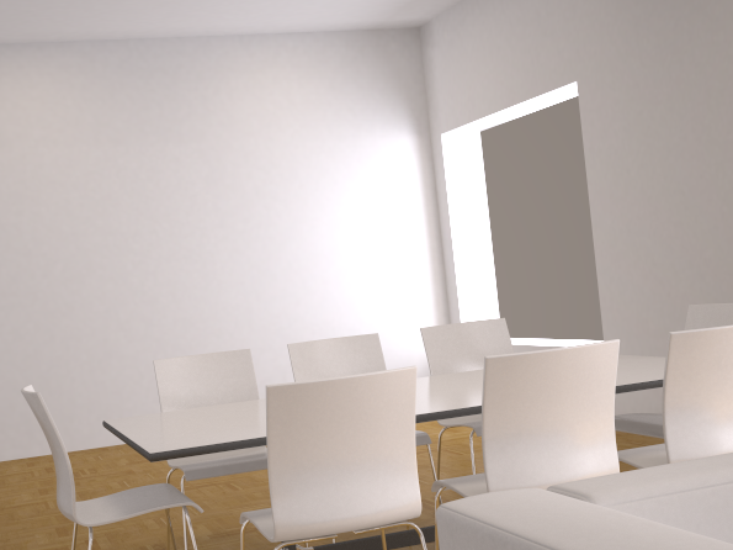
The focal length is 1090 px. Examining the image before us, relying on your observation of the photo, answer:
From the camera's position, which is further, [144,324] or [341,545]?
[144,324]

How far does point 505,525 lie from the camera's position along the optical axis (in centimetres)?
150

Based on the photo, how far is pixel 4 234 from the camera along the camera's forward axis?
8.99m

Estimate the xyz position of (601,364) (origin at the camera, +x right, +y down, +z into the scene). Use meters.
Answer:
(0.74, 0.28, 3.53)

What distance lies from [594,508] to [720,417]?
2358mm

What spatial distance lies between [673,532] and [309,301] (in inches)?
338

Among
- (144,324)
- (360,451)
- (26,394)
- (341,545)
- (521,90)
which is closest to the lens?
(360,451)

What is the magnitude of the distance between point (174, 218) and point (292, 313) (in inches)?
53.9

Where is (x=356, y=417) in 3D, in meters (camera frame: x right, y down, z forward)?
(-0.03, 0.42, 3.24)

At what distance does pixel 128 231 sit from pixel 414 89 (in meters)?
3.03

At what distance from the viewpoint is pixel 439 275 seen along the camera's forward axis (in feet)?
34.1

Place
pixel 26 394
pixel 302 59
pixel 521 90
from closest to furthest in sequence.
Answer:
pixel 26 394
pixel 521 90
pixel 302 59

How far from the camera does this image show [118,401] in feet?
30.4

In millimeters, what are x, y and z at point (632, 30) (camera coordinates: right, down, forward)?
(1734, -1602, 7365)

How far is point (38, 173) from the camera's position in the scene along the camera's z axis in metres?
9.11

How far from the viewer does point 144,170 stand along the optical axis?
31.0ft

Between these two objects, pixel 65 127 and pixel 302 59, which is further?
pixel 302 59

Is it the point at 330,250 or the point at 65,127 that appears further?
the point at 330,250

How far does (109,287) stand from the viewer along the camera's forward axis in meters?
9.28

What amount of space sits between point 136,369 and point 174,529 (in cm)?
386

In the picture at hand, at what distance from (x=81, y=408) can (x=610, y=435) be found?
6.44 m

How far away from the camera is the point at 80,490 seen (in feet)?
23.4

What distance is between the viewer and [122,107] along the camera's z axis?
9.40 metres
